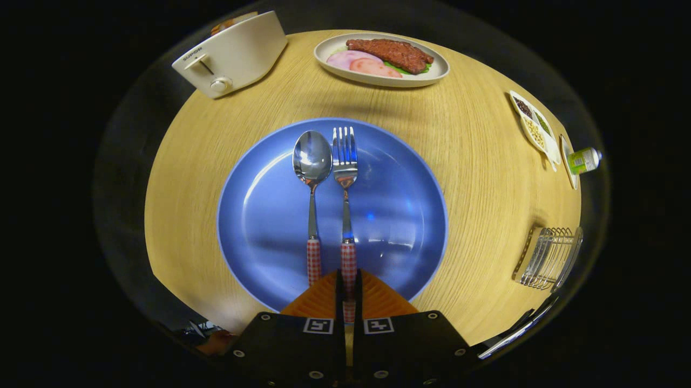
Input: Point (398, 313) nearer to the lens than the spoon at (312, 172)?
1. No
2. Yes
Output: 2.
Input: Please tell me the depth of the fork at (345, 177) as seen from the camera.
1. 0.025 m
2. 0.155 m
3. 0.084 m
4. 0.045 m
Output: 2.
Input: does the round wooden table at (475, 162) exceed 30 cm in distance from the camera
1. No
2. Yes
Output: 1.
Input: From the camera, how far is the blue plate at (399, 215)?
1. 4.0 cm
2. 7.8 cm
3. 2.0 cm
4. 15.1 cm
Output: 4.
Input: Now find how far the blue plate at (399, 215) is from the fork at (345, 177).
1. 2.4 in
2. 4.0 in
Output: 1.
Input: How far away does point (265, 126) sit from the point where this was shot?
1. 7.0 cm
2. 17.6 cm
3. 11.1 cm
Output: 2.
